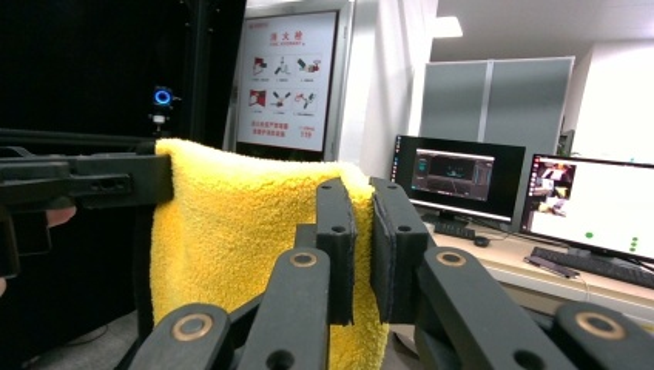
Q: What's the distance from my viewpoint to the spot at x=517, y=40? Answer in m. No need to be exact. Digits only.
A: 3.65
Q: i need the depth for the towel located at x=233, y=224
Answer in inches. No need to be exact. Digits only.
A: 6
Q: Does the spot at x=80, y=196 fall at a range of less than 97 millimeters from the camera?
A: No
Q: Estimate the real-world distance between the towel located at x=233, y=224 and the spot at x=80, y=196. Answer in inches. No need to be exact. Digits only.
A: 3
